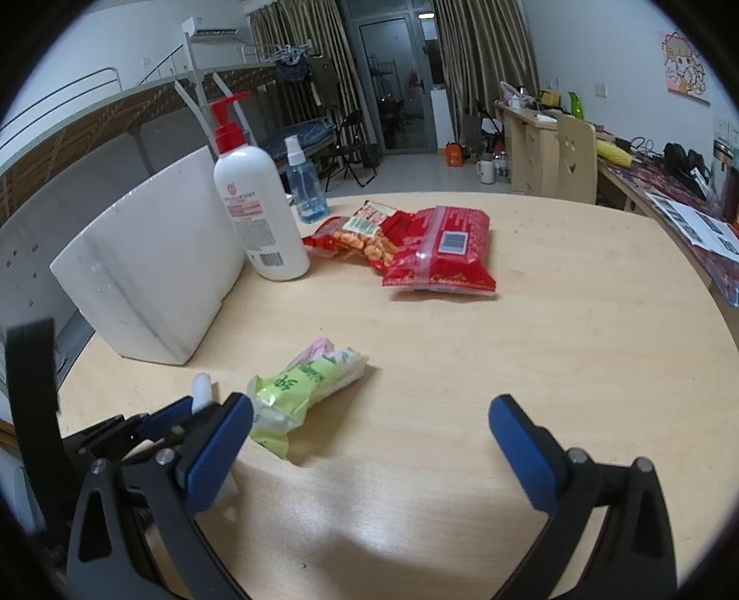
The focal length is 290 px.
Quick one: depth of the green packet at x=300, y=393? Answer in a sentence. In camera coordinates, the green packet at x=300, y=393 has a depth of 13 centimeters.
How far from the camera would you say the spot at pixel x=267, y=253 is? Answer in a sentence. The z-distance from the camera to the spot at pixel x=267, y=253 is 26 centimeters.
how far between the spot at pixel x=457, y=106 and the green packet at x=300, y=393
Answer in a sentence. In the real scene, the spot at pixel x=457, y=106 and the green packet at x=300, y=393 are separated by 342 centimeters, point to point.
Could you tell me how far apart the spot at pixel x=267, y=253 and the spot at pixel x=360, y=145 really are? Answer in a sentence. The segment joining the spot at pixel x=267, y=253 and the spot at pixel x=360, y=145 has a length of 283 centimeters.
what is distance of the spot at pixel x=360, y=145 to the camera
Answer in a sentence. The distance from the camera to the spot at pixel x=360, y=145 is 255 centimeters.
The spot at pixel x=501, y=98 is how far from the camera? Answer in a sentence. Measured from the camera, the spot at pixel x=501, y=98 is 220 centimeters away.
